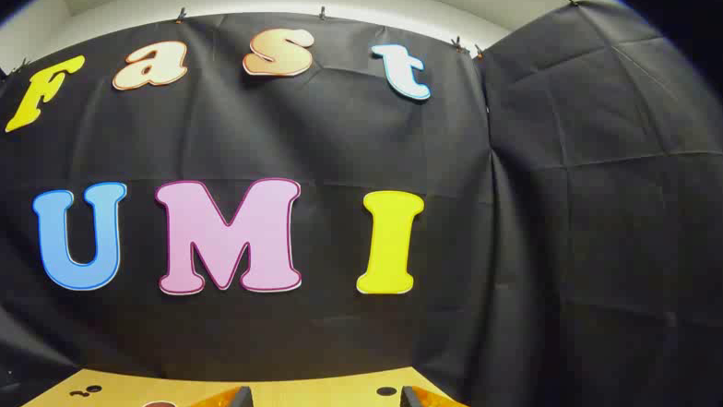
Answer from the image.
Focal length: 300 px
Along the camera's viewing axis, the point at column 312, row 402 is 549 mm out.
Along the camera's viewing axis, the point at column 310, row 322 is 711 mm out.
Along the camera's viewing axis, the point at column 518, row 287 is 751 mm out.
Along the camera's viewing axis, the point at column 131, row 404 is 383 mm out.
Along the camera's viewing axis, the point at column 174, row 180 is 628 mm out.
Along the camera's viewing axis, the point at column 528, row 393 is 600 mm out.
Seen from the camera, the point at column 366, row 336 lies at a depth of 761 mm.
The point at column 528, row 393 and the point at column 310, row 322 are 696 mm apart.
